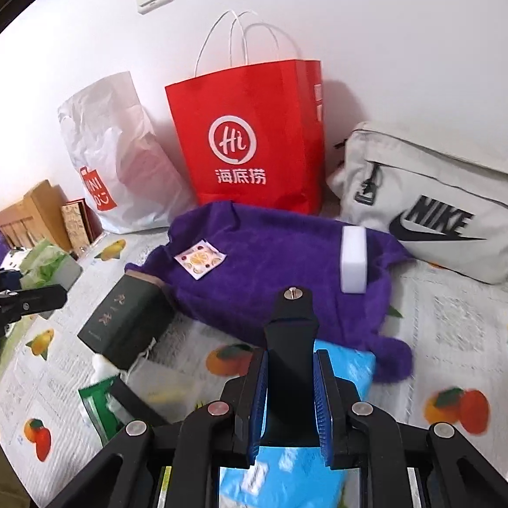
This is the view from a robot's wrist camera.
Question: Of the dark green box and the white Miniso plastic bag @ [119, 166], which lies nearer to the camera?
Answer: the dark green box

Question: The red paper bag @ [250, 136] and the fruit-print tablecloth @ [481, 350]: which is further from the camera?
Answer: the red paper bag

Question: How wide is the white sponge where the fingers would close on it (centimeters)?
Answer: 3.2 cm

Question: I want to know how far the small fruit-print sachet is from the camera. Answer in centimeters.
Answer: 40.2 cm

Question: Which is nearest the camera out of the purple towel and the blue tissue pack?
Answer: the blue tissue pack

